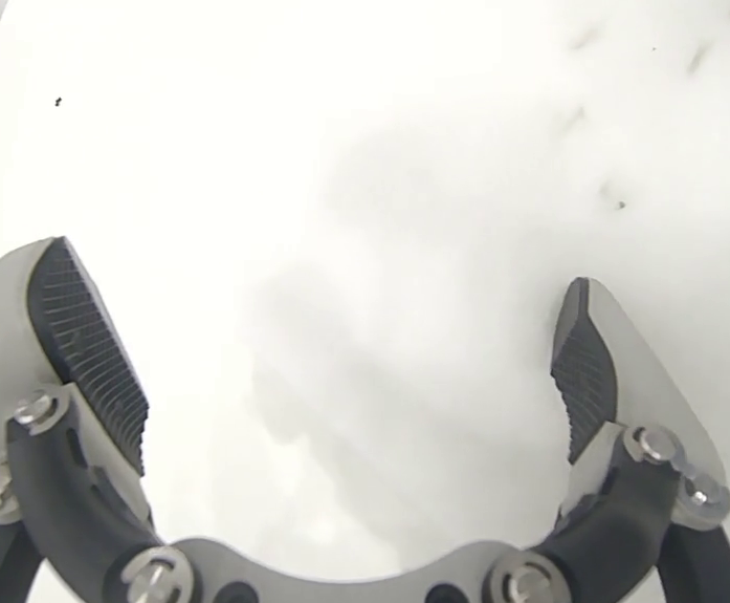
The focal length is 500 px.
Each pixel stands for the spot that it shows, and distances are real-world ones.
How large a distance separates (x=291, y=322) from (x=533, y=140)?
9.3 cm

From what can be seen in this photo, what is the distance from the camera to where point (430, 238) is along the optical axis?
5.73 inches

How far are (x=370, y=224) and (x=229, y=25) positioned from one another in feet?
0.330

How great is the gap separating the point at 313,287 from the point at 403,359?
0.038 meters

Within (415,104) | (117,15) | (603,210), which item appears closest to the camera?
(603,210)

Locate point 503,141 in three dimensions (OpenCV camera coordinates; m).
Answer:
(0.038, -0.044, 0.136)

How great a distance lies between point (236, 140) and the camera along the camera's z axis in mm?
178

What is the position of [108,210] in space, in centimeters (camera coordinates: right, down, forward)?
(-11.2, -3.9, 21.0)

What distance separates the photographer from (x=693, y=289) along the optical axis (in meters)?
0.117

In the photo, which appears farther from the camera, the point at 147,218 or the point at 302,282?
the point at 147,218

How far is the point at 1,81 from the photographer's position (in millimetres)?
252

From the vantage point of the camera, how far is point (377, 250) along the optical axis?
15.3cm

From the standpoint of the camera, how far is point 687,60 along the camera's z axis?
115 millimetres

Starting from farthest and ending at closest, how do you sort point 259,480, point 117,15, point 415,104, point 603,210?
point 117,15
point 259,480
point 415,104
point 603,210

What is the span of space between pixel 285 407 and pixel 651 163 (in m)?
0.128

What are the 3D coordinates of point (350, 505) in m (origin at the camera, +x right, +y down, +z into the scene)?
(-0.005, 0.063, 0.159)

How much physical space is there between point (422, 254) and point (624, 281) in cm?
5.3

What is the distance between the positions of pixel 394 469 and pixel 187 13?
18.9cm

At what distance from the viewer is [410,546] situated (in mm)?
150

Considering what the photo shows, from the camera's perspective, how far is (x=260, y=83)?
0.174 meters

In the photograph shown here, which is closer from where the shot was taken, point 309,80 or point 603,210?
point 603,210

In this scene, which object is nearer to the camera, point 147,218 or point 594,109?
point 594,109

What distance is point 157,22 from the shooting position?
19.8 centimetres
